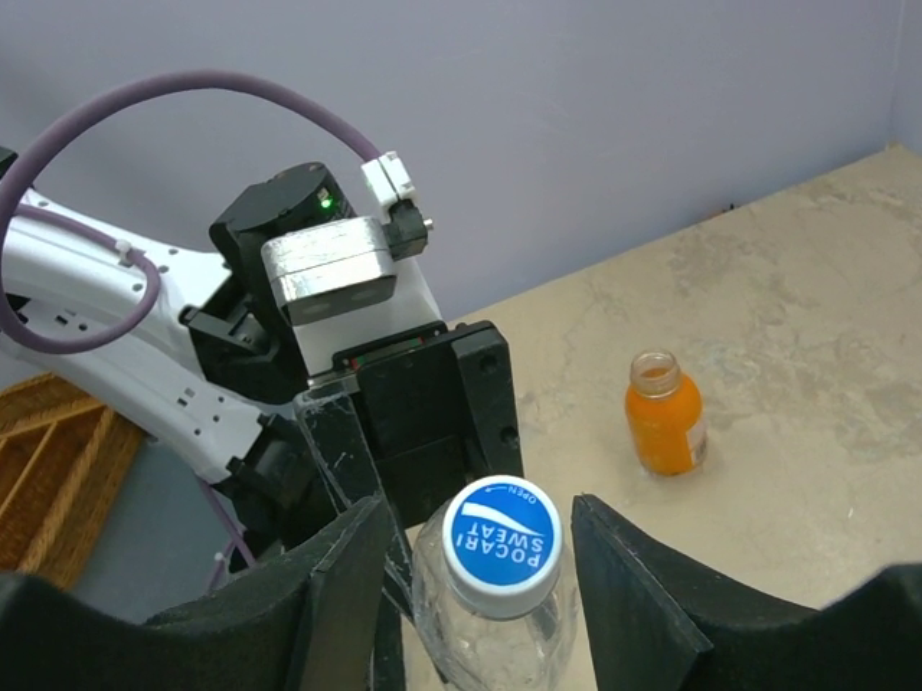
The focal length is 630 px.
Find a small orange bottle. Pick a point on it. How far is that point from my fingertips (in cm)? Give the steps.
Where the fingertips would meet: pixel (479, 507), depth: about 14.6 cm
Small orange bottle: pixel (667, 423), depth: about 50.7 cm
Forward = object depth - fingertip depth = 50.7 - 14.6 = 36.1 cm
Right of the fingertips: about 14.7 cm
Down from the fingertips: about 2.2 cm
Total distance = sqrt(forward^2 + right^2 + down^2) = sqrt(36.1^2 + 14.7^2 + 2.2^2) = 39.0 cm
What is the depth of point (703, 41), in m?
0.681
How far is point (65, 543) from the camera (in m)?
0.700
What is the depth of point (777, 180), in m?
0.806
